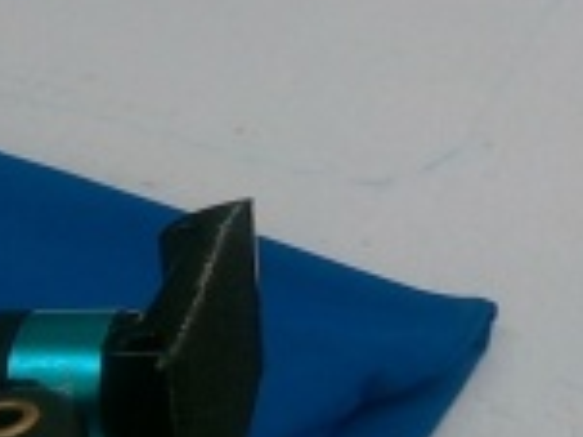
If I'm looking through this camera, how far away is the surface at [287, 117]?
30 centimeters

Would you say the surface at [206, 59] or the surface at [538, 148] is farther from the camera?
the surface at [206, 59]

Seen from the camera, which is farther off, the surface at [303, 29] or the surface at [202, 133]?
the surface at [303, 29]

How far from the surface at [160, 94] is the surface at [1, 114]?
6 centimeters

Estimate depth: the surface at [160, 94].
32 centimeters

How far would I have to move to get from the surface at [206, 59] to the surface at [303, 29] in a straight line?
4 centimeters

how far away is the surface at [1, 114] from the camera in this shot
32 centimeters

Estimate the true distance between the surface at [538, 148] and the surface at [287, 117].
9 centimeters

